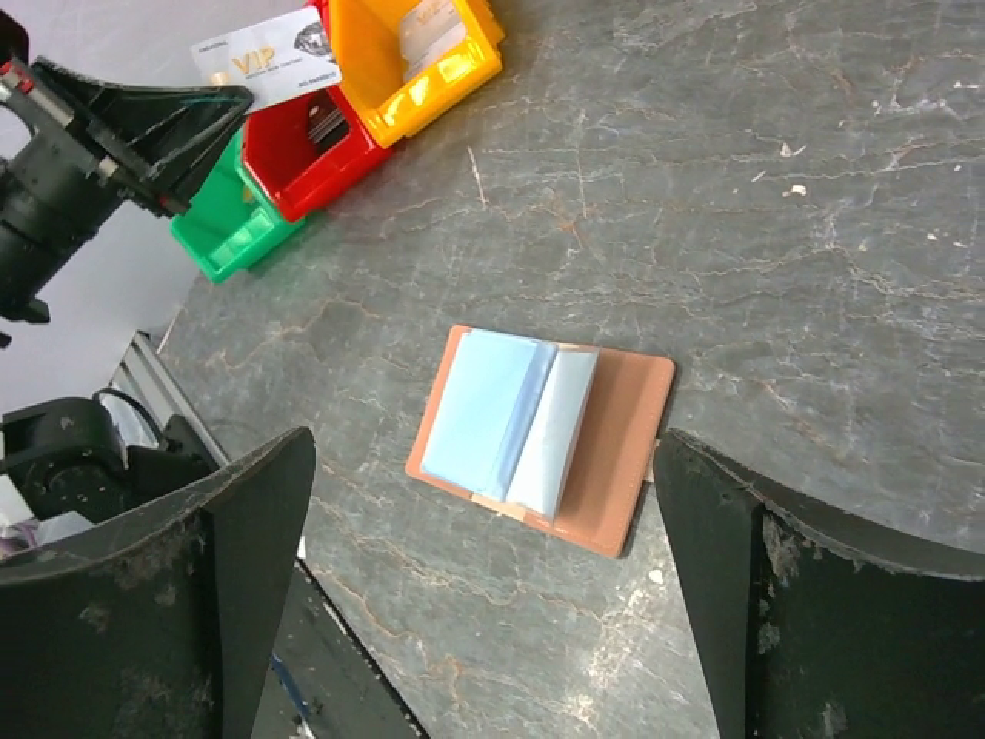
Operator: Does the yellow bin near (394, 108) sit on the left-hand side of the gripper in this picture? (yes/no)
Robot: yes
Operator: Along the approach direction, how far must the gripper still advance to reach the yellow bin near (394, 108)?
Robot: 14.8 in along the approach axis.
